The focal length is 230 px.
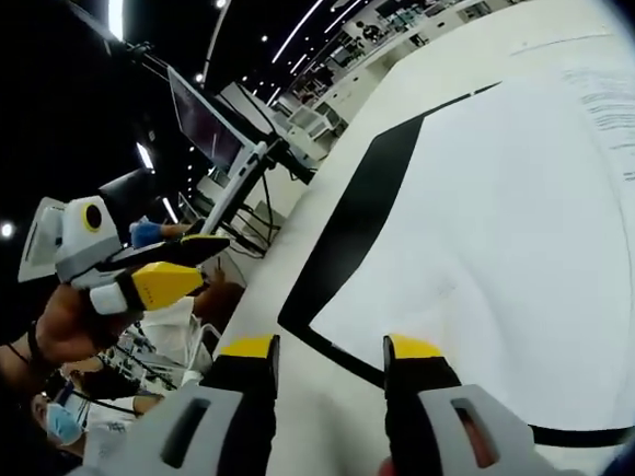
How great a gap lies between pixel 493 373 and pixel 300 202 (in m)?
0.42

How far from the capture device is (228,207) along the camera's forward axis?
0.37 metres

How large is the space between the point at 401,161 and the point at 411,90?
10.52 inches

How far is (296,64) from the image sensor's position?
4.29 m

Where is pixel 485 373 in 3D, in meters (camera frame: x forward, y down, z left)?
(0.066, 0.058, -0.071)

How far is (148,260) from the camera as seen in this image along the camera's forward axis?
0.598 ft

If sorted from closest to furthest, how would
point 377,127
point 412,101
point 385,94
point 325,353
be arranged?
point 325,353 < point 412,101 < point 377,127 < point 385,94

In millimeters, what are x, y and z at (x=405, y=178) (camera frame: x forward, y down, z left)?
(215, -59, -88)

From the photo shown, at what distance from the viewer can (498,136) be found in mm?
132

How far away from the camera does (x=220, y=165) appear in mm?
585

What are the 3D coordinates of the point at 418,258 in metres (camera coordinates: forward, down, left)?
(0.144, 0.014, -0.067)

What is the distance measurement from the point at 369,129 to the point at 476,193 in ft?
1.09

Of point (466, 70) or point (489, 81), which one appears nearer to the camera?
point (489, 81)

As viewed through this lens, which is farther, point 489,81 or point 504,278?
point 489,81

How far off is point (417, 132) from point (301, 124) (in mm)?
3132

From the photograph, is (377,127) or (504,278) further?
(377,127)

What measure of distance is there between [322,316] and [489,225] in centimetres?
14.8

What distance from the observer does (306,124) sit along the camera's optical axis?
2964 mm

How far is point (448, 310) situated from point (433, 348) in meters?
0.03

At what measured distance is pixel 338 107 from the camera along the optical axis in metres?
2.44

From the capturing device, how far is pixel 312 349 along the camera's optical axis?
0.580 ft

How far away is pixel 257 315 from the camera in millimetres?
304

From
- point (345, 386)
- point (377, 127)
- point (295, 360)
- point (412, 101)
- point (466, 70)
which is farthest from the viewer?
point (377, 127)
